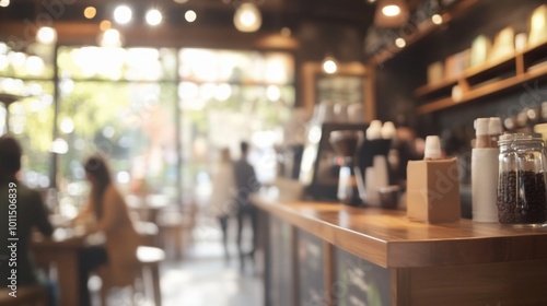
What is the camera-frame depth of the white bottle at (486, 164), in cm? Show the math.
Edge pixels: (486, 118), (483, 222)
Physical span across the line of sight ≈ 29.2 cm
Apparent span = √((486 - 483)² + (222 - 118)²) = 104 px
Focal length ≈ 490 px
Depth = focal length × physical span / apparent span = 490 × 29.2 / 104 = 137.6 cm
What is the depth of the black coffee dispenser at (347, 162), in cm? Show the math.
Edge pixels: (346, 130), (346, 203)
Physical span across the line of sight ≈ 32.6 cm
Apparent span = 203 - 130 = 73 px
Depth = focal length × physical span / apparent span = 490 × 32.6 / 73 = 218.8 cm
